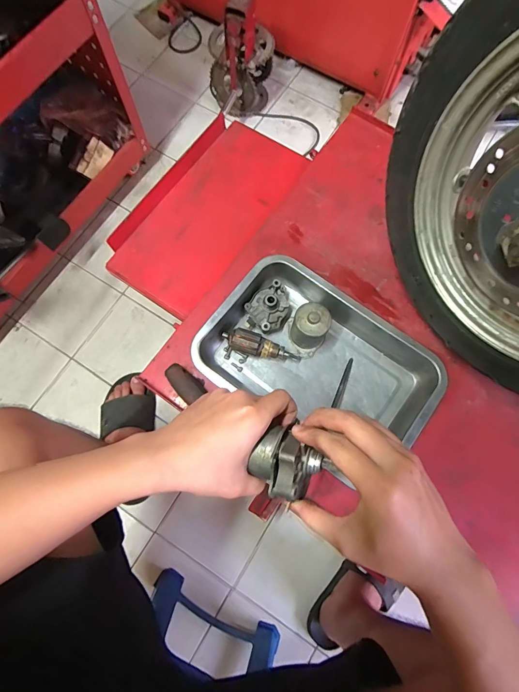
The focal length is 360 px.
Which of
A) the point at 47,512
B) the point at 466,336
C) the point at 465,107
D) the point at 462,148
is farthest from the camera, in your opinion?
the point at 466,336

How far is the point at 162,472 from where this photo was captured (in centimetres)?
27.9

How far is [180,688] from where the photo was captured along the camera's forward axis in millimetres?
378

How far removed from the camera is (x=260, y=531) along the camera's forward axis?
75.4 cm

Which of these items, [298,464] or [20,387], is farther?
[20,387]

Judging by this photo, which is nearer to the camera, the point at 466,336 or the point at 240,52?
the point at 466,336

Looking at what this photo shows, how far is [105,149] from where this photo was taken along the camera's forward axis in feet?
2.778

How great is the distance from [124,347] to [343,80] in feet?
3.259

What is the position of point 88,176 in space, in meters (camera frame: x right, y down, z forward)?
(-0.406, -0.402, 0.849)

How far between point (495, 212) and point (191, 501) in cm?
73.7

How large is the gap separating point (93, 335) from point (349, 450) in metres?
0.771

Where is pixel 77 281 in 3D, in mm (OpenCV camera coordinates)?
(-464, -164, 909)

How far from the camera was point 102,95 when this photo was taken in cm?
83.2

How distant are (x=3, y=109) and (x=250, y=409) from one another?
68.0 cm

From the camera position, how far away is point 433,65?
36.0 centimetres

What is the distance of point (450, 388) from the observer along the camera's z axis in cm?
50.9

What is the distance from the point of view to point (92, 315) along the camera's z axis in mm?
881

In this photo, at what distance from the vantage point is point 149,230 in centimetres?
58.0

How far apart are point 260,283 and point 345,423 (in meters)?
0.302

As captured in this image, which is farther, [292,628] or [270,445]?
[292,628]

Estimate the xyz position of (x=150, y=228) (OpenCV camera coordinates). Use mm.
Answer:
(-178, -192, 581)

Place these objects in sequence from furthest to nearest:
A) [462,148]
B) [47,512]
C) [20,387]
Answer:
1. [20,387]
2. [462,148]
3. [47,512]

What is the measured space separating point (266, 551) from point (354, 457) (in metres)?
0.598
